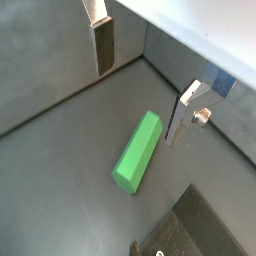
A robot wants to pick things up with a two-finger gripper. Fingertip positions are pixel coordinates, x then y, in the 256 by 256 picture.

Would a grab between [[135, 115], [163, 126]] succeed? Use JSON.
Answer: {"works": false, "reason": "slips"}

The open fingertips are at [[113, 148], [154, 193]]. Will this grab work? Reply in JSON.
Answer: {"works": true}

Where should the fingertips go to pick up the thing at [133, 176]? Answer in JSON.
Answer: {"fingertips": [[123, 144], [156, 166]]}

